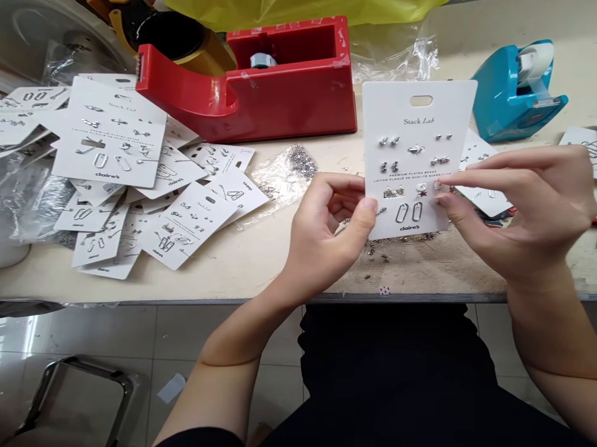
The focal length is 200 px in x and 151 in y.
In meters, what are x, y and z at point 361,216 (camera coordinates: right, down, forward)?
(0.043, -0.007, 0.128)

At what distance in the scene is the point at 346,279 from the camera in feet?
0.743

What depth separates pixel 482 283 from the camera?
0.588 feet

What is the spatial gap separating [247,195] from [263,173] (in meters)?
0.046

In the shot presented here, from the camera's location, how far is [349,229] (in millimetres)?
129

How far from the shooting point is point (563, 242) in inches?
3.16

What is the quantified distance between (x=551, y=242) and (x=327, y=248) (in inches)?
5.09

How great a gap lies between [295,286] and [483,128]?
0.306 metres

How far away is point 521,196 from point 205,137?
13.90 inches

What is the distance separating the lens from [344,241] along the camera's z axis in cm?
12.8

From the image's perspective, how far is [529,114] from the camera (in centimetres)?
14.5

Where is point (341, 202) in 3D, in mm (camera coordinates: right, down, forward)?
(38, -25, 167)

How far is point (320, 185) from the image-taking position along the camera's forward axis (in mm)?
132

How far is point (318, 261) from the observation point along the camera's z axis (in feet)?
0.438

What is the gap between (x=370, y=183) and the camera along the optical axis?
130 millimetres

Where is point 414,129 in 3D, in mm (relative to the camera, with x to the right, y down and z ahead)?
(72, -79, 110)

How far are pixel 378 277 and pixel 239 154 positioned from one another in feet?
0.898
